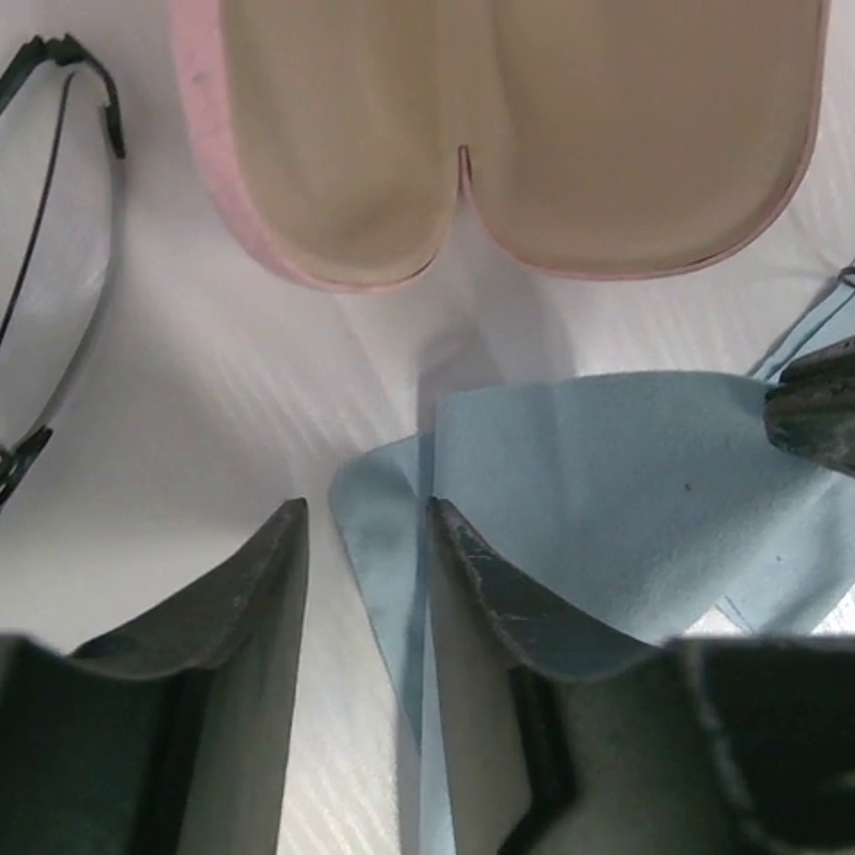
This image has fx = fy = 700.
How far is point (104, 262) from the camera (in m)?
0.13
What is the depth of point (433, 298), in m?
0.15
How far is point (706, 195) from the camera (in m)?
0.12
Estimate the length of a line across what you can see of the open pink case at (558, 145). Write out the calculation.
Actual size ≈ 9.4 cm
Edge pixels: (193, 145), (813, 145)
Apparent size = 813 - 193 = 620 px
